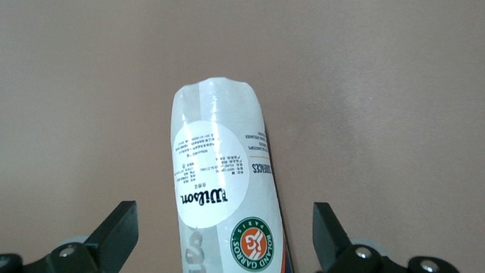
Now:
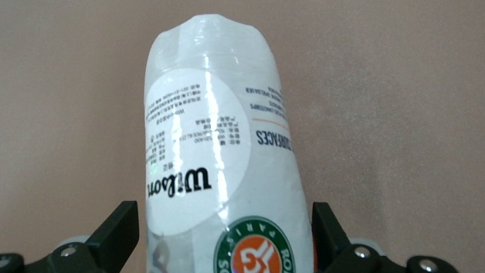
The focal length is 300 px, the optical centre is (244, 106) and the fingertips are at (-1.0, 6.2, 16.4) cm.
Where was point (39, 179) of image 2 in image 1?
[90, 171]
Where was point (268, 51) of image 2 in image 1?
[257, 103]
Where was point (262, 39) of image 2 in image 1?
[254, 93]
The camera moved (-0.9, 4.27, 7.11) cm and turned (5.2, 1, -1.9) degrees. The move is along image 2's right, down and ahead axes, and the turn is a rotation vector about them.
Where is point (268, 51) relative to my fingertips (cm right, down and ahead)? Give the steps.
In image 1: (257, 103)
Lens distortion: small
With the camera's turn undone = (257, 103) rotated by (-5.2, -1, 1.9) degrees = (251, 131)
Parallax in y = 131 − 51 = 80 px
Pixels from centre = 131 − 106 = 25 px
Depth = (focal length × move down − pixels from centre × move ahead) / parallax = (300 × 4.27 − 25 × 7.11) / 80 = (1281 − 177.75) / 80 = 1103.25 / 80 = 13.8 cm
Right of the camera = (x − centre x) × depth / focal length = (268 − 244) × 13.8 / 300 = 1.1 cm
Down from the camera = (y − centre y) × depth / focal length = (51 − 106) × 13.8 / 300 = -2.5 cm
From the fingertips = (right, down, depth) − fingertips = (1.1, -2.5, 13.8) − (-1.0, 6.2, 16.4) = (2.1, -8.7, -2.6) cm
Between the fingers? no
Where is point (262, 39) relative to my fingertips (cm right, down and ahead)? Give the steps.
In image 1: (254, 93)
Lens distortion: small
With the camera's turn undone = (254, 93) rotated by (-5.2, -1, 1.9) degrees = (249, 120)
Parallax in y = 120 − 39 = 81 px
Pixels from centre = 120 − 106 = 14 px
Depth = (focal length × move down − pixels from centre × move ahead) / parallax = (300 × 4.27 − 14 × 7.11) / 81 = (1281 − 99.54) / 81 = 1181.46 / 81 = 14.6 cm
Right of the camera = (x − centre x) × depth / focal length = (262 − 244) × 14.6 / 300 = 0.9 cm
Down from the camera = (y − centre y) × depth / focal length = (39 − 106) × 14.6 / 300 = -3.3 cm
From the fingertips = (right, down, depth) − fingertips = (0.9, -3.3, 14.6) − (-1.0, 6.2, 16.4) = (1.9, -9.5, -1.8) cm
Between the fingers? no
